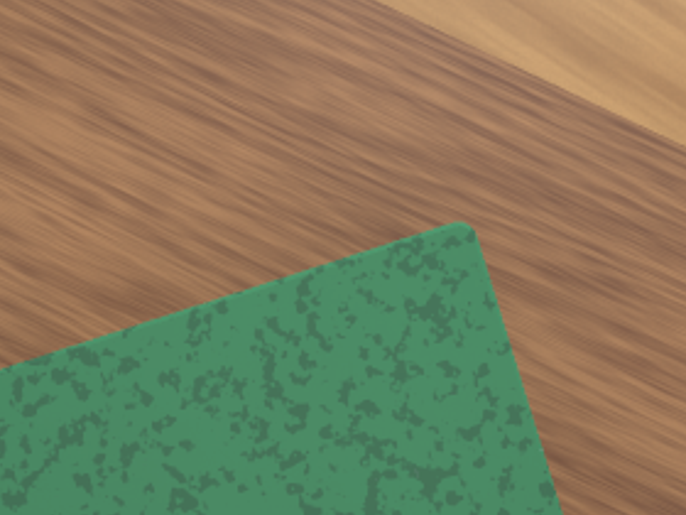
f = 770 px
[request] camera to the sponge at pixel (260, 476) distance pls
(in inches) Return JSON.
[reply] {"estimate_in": 6.0}
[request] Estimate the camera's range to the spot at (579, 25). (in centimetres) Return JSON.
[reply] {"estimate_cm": 20.3}
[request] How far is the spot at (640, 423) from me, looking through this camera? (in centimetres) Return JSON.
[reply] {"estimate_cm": 19.5}
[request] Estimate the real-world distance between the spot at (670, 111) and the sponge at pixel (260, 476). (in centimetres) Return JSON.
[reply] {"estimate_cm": 13.1}
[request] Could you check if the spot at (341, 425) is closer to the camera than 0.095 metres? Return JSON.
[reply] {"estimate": false}
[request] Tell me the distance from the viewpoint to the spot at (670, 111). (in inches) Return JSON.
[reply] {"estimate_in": 8.0}
